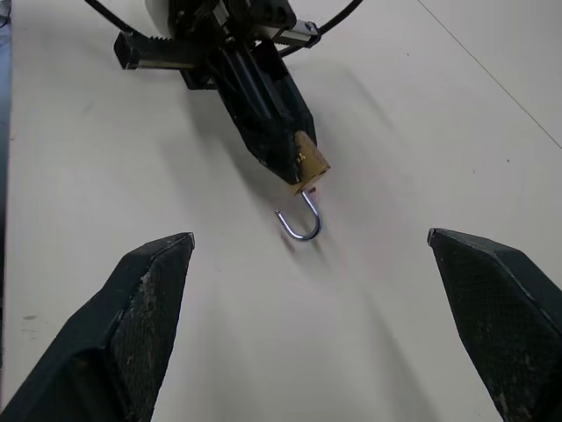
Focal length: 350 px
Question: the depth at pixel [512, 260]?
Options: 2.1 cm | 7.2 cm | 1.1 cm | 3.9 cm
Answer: 7.2 cm

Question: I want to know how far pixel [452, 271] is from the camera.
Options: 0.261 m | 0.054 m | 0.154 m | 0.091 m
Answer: 0.091 m

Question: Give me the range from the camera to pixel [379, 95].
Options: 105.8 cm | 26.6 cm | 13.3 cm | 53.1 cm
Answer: 26.6 cm

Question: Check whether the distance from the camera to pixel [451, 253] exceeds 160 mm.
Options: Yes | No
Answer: No

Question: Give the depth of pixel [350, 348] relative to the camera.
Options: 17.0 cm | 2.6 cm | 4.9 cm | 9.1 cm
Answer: 17.0 cm

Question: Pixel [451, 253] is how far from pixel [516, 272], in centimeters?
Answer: 2.2 cm.

